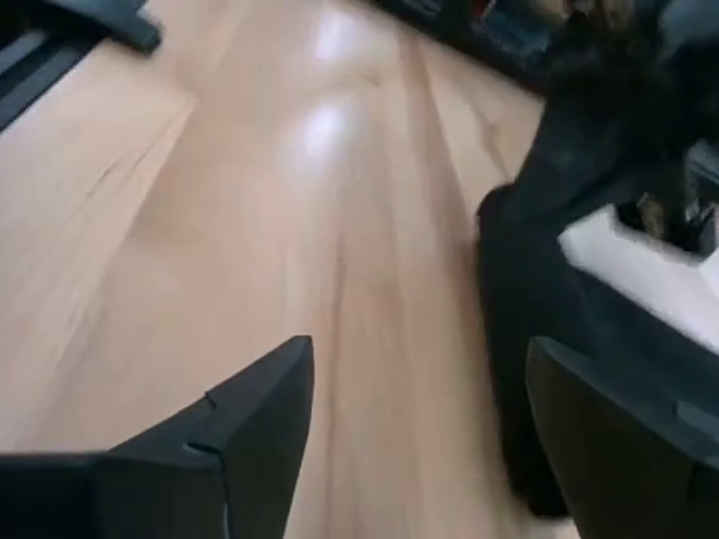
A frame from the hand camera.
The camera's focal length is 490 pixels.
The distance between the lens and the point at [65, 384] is 10.9 centimeters.
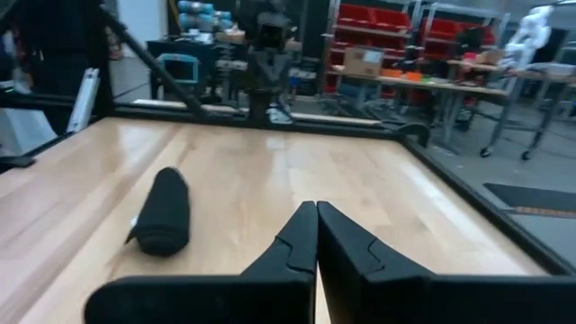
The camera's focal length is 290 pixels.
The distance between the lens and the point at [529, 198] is 213.4 centimeters.
